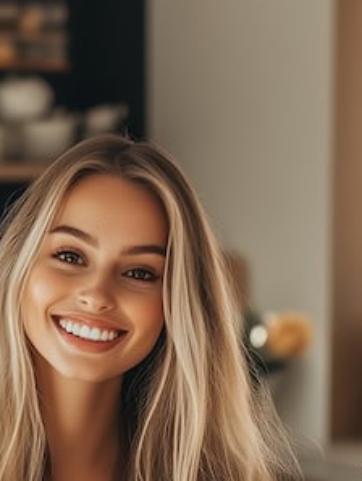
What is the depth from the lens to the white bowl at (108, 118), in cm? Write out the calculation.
Edge pixels: (83, 120), (125, 120)
True size parallel to the image plane ≈ 10.1 cm
Size in pixels = 125 - 83 = 42 px
Focal length ≈ 1710 px
Distance = focal length × true size / size in pixels = 1710 × 10.1 / 42 = 411.2 cm
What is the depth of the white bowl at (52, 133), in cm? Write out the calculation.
Edge pixels: (22, 136), (76, 136)
True size parallel to the image plane ≈ 12.8 cm
Size in pixels = 76 - 22 = 54 px
Distance = focal length × true size / size in pixels = 1710 × 12.8 / 54 = 405.3 cm
